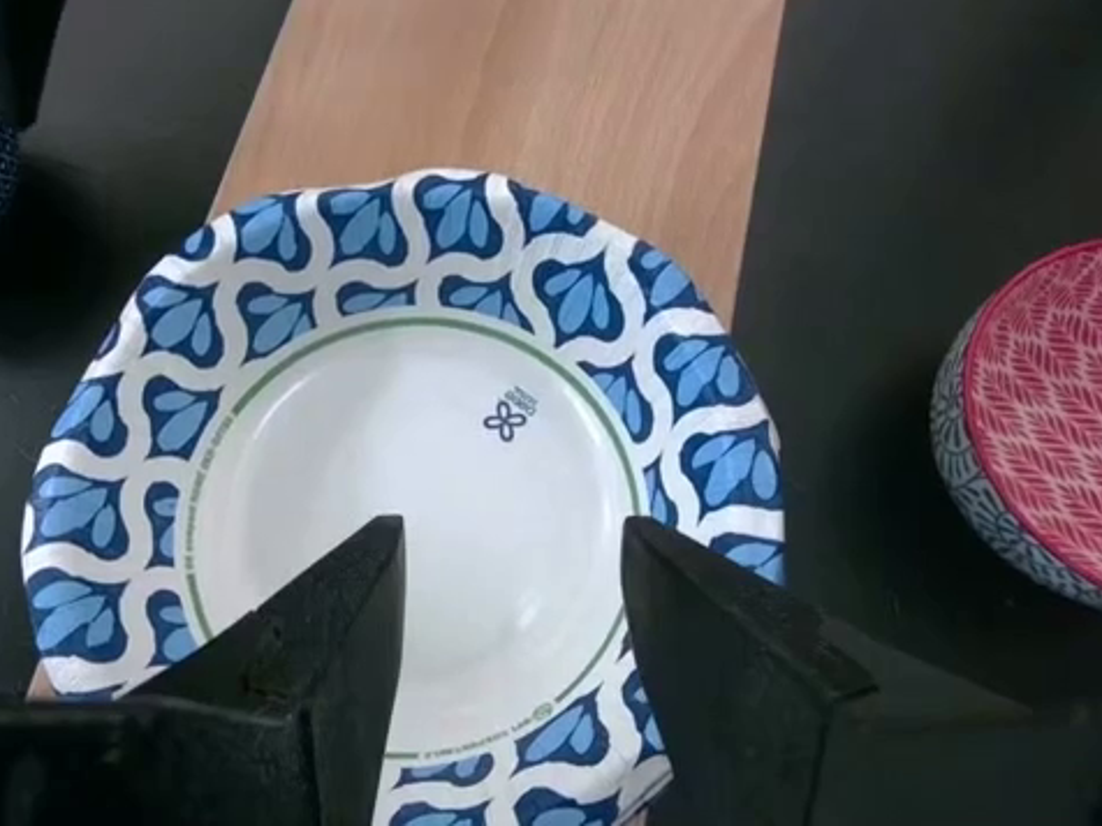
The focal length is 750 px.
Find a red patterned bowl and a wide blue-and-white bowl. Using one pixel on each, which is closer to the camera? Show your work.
Red patterned bowl: at (1089, 433), depth ≈ 26.5 cm
Wide blue-and-white bowl: at (420, 482), depth ≈ 22.1 cm
Compare the depths: 22.1 < 26.5
Answer: wide blue-and-white bowl
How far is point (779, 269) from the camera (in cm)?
30.0
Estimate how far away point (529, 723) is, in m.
0.179
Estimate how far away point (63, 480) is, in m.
0.184
